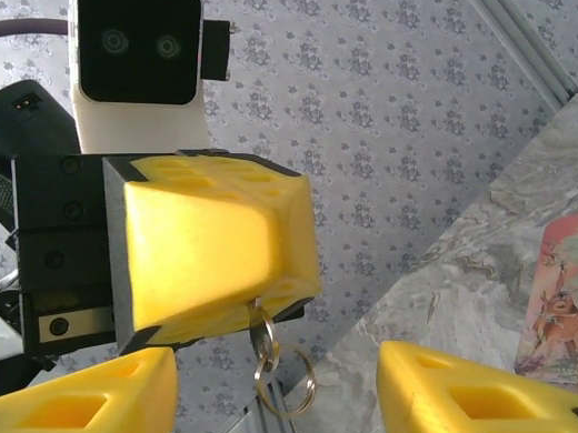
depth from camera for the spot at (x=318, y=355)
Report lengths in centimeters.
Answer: about 76.1 cm
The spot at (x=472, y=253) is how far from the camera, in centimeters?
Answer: about 62.1 cm
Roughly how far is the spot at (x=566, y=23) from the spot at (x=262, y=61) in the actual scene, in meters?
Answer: about 0.459 m
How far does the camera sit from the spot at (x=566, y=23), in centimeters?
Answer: about 64.9 cm
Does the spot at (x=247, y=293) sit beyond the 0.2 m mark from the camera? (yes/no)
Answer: no
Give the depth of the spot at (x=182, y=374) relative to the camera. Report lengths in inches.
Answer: about 28.1 in
